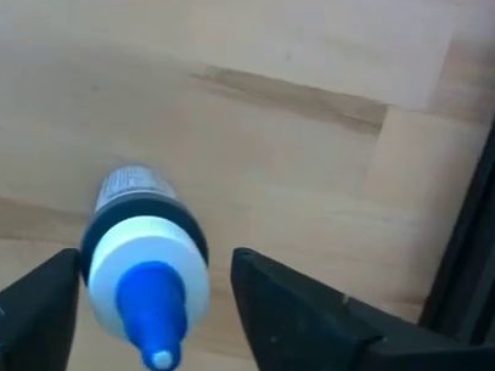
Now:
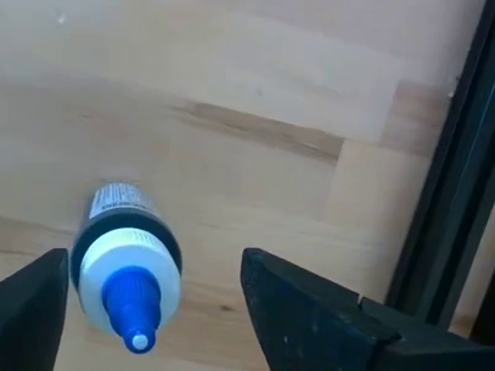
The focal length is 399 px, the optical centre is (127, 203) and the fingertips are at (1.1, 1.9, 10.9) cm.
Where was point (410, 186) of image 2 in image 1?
[463, 158]
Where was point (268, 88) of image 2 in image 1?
[300, 50]
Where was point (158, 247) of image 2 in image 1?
[179, 236]
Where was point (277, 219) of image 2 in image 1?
[310, 198]
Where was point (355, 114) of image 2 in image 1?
[401, 79]
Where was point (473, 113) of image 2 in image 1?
out of view
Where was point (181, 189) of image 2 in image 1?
[203, 167]
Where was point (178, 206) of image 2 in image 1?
[199, 185]
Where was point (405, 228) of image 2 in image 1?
[456, 205]
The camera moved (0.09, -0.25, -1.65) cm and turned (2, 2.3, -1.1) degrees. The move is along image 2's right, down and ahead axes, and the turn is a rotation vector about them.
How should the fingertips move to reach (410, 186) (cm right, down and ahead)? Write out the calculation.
Same point in image 1: (463, 158)
Lens distortion: small
With the camera's turn undone = (463, 158) rotated by (-2, -2.3, 1.1) degrees = (436, 179)
Parallax in x = 436 - 410 = 26 px
Pixels from centre = 436 - 127 = 309 px
Depth = (focal length · move right - pixels from centre · move ahead) / parallax = (399 · 0.09 - 309 · (-1.65)) / 26 = (35.91 - (-509.85)) / 26 = 545.76 / 26 = 21.0 cm
Right of the camera ≈ 15.1 cm
Down from the camera ≈ -0.9 cm
From the fingertips = (right, down, depth) - fingertips = (15.1, -0.9, 21.0) - (1.1, 1.9, 10.9) = (14.0, -2.8, 10.1) cm
Between the fingers? no
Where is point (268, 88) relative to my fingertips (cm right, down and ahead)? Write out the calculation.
Same point in image 1: (300, 50)
Lens distortion: small
With the camera's turn undone = (300, 50) rotated by (-2, -2.3, 1.1) degrees = (282, 71)
Parallax in y = 71 - 88 = -17 px
Pixels from centre = 71 - 203 = -132 px
Depth = (focal length · move down - pixels from centre · move ahead) / parallax = (399 · (-0.25) - (-132) · (-1.65)) / (-17) = (-99.75 - 217.8) / (-17) = -317.55 / (-17) = 18.7 cm
Right of the camera = (x - centre x) · depth / focal length = (268 - 127) · 18.7 / 399 = 6.6 cm
Down from the camera = (y - centre y) · depth / focal length = (88 - 203) · 18.7 / 399 = -5.4 cm
From the fingertips = (right, down, depth) - fingertips = (6.6, -5.4, 18.7) - (1.1, 1.9, 10.9) = (5.5, -7.3, 7.8) cm
Between the fingers? no
